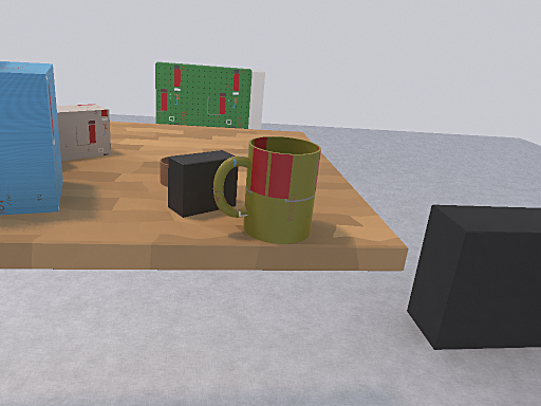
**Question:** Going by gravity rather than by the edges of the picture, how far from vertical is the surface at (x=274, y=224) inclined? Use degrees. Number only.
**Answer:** 0

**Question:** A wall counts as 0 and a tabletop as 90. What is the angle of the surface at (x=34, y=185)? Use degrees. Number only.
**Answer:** 0

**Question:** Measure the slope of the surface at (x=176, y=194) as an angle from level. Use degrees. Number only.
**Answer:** 90

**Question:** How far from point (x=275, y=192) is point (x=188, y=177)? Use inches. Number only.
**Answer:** 4

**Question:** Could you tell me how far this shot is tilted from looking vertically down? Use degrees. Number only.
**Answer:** 69

